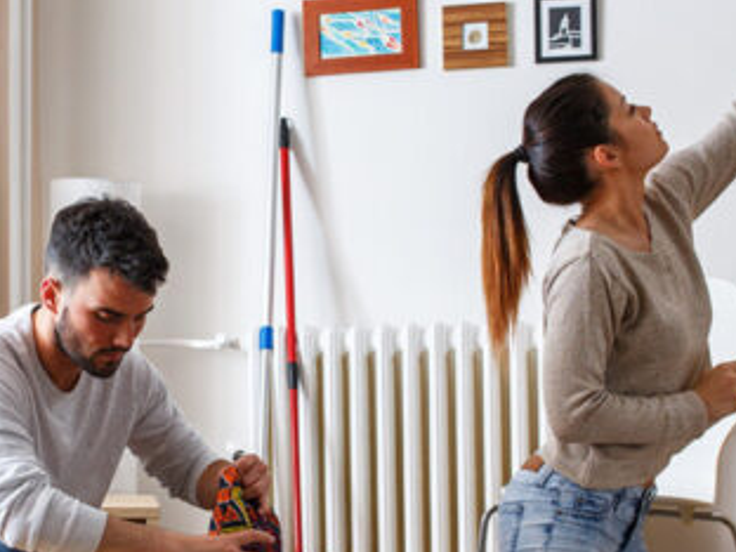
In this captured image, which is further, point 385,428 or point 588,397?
point 385,428

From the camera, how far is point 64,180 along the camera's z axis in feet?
12.7

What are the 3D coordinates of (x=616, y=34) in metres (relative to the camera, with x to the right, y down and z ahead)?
(0.57, -0.56, 3.76)

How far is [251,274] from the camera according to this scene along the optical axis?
13.1 feet

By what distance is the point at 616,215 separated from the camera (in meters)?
2.69

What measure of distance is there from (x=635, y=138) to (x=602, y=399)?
44 centimetres

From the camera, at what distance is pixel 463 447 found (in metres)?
3.66

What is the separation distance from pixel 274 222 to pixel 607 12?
928 millimetres

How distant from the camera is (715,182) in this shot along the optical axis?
2876 mm

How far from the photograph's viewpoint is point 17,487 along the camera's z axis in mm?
2180

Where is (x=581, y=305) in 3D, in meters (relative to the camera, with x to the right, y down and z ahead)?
(0.34, 0.05, 2.57)

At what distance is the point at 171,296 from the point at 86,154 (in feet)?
1.45

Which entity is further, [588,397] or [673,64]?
[673,64]

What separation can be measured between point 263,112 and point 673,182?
1452 mm

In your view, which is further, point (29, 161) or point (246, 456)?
point (29, 161)

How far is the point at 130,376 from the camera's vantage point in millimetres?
2595

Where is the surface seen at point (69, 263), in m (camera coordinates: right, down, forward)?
(-0.44, -0.02, 2.34)

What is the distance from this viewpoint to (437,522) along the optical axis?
3656 millimetres

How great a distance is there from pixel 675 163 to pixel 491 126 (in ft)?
3.49

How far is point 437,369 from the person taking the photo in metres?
3.67

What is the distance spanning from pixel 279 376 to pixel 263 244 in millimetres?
349
